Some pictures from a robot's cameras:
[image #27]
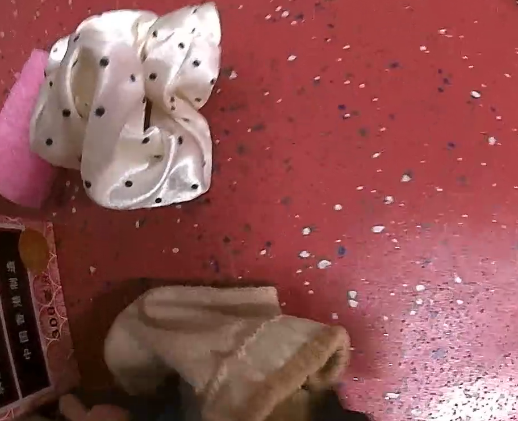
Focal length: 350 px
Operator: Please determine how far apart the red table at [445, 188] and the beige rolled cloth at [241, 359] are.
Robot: 101 millimeters
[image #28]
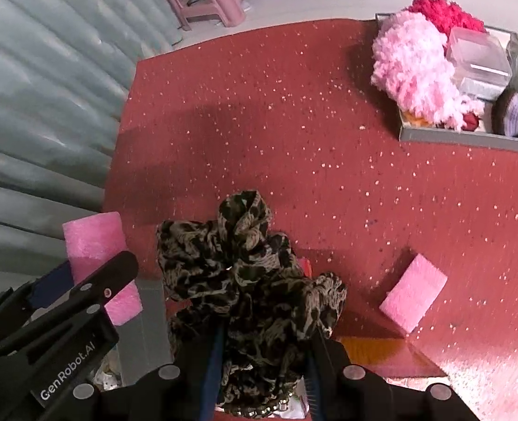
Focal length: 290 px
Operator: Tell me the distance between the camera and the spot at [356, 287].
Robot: 280 millimeters
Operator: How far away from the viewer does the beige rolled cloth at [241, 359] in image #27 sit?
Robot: 92 millimeters
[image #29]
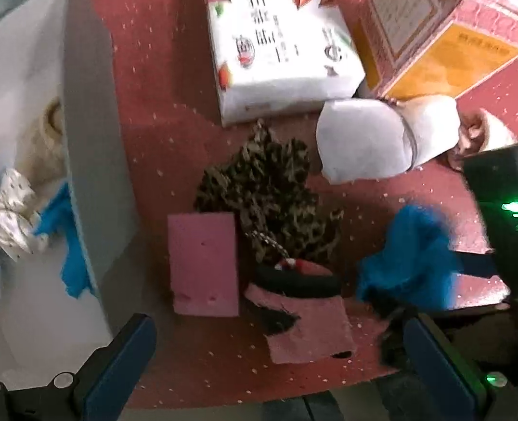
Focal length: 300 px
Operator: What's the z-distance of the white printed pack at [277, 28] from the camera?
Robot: 163 millimeters
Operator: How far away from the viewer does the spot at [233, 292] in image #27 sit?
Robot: 117 millimeters
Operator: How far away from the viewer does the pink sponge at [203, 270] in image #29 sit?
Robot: 191 millimeters
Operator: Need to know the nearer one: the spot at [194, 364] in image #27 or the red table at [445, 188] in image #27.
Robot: The spot at [194, 364] in image #27
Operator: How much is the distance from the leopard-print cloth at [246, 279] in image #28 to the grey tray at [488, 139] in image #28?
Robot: 324 millimeters
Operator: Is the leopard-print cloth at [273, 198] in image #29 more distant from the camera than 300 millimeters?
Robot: No
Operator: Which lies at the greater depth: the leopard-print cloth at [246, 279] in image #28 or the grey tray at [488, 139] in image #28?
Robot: The grey tray
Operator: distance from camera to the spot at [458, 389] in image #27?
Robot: 114 millimeters
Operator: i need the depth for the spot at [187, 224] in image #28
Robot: 114 millimeters
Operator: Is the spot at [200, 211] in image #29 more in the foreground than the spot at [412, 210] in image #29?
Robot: No
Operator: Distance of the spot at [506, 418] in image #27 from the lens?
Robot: 108 millimeters
